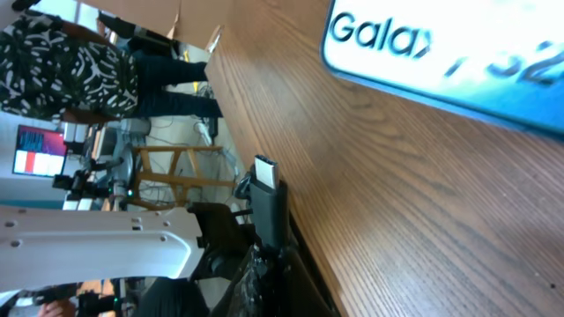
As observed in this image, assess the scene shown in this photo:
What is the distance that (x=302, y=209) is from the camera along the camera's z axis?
43.6 cm

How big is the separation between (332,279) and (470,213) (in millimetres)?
190

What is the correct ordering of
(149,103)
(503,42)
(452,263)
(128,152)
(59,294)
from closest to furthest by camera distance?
(503,42) < (452,263) < (59,294) < (149,103) < (128,152)

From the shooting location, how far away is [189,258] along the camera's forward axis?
11.99 inches

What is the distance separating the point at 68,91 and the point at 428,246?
1665 millimetres

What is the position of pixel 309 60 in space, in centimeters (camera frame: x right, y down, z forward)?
(5.0, -15.8, 46.4)

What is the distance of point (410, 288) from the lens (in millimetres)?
297

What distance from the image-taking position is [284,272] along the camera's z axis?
0.073 metres

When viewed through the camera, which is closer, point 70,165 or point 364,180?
point 364,180

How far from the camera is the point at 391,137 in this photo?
334mm

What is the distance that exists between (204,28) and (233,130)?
296mm

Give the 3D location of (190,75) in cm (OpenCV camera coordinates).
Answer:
(-56.6, -52.5, 182.2)

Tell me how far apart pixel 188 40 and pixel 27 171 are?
312.4cm

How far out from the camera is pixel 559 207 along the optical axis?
218 mm

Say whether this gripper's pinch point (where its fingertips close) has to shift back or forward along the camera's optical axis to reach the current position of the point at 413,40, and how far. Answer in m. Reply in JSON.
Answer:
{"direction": "back", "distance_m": 0.020}

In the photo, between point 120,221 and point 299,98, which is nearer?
point 120,221

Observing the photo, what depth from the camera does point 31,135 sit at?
259.1 cm

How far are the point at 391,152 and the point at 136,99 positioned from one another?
5.334 ft

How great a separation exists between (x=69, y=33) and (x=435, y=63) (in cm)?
180.6

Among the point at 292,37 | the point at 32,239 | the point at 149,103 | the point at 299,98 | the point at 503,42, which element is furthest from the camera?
the point at 149,103

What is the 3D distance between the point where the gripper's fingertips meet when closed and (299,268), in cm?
2.1

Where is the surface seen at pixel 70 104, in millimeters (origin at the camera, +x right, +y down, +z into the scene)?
(-1040, -265, 1412)

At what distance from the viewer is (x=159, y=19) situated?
0.660 meters

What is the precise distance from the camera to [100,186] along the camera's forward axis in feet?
5.570

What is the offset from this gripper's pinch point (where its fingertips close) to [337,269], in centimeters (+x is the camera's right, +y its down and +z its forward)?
(7.7, 11.2, 27.6)

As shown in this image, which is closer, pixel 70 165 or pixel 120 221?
pixel 120 221

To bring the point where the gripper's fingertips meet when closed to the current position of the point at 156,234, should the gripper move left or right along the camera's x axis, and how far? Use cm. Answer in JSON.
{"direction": "left", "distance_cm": 12.4}
